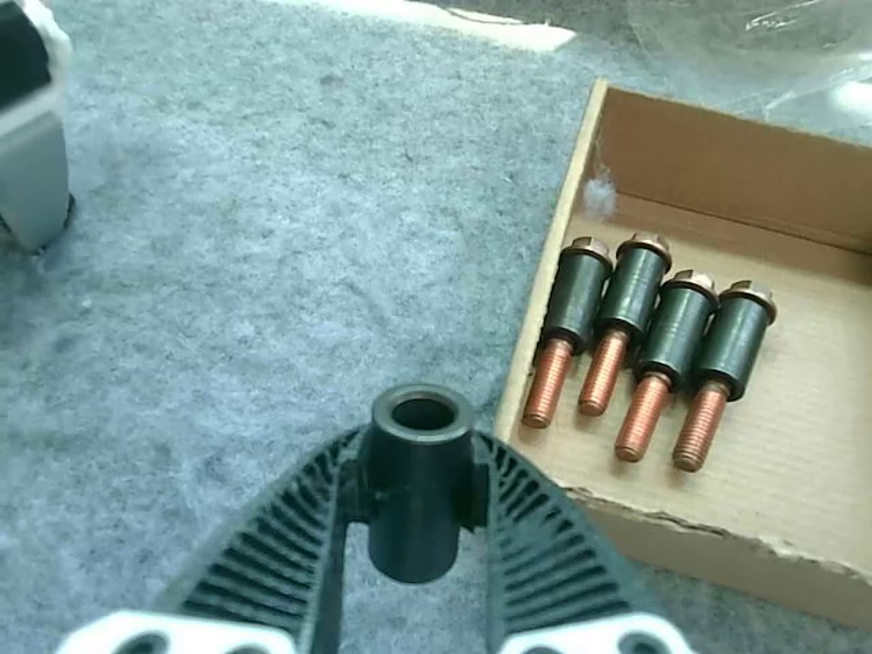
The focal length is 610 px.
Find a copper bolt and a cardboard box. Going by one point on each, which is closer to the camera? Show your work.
Copper bolt: at (651, 391), depth ≈ 20.1 cm
Cardboard box: at (752, 200), depth ≈ 24.8 cm
Depths: 20.1 < 24.8
Answer: copper bolt
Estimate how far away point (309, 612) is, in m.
0.079
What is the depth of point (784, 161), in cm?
23.0
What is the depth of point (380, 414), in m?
0.112
